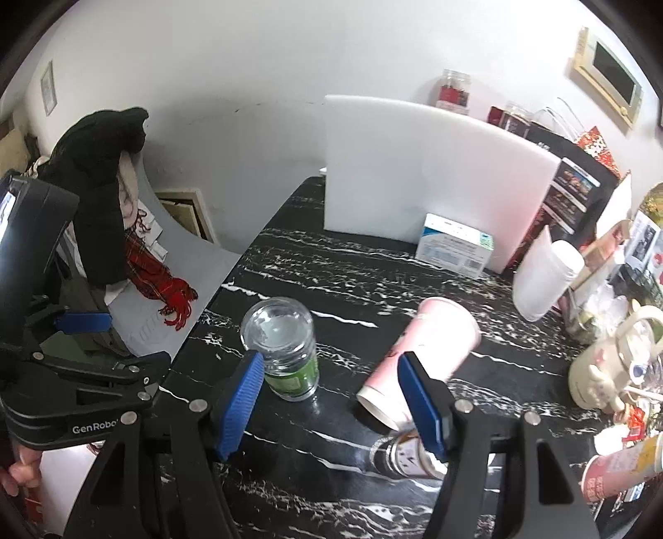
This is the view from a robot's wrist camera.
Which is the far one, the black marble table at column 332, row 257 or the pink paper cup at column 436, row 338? black marble table
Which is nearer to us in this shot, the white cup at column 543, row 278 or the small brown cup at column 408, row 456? small brown cup
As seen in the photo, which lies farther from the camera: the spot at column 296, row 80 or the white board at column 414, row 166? spot at column 296, row 80
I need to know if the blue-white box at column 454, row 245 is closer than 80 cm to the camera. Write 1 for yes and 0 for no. 1
